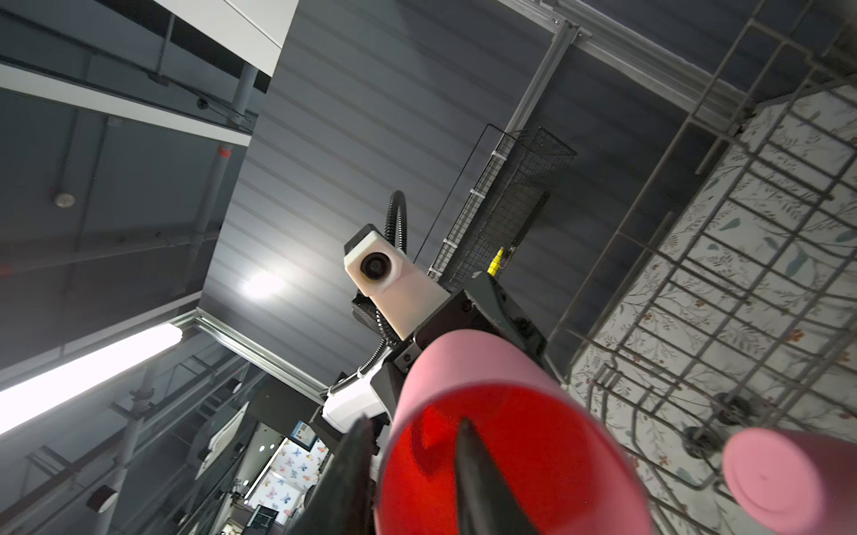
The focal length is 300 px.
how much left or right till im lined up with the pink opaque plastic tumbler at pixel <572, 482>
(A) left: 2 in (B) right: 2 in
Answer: (B) right: 2 in
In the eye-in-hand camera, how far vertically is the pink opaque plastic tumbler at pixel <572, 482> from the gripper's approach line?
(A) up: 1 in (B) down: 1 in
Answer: (B) down: 1 in
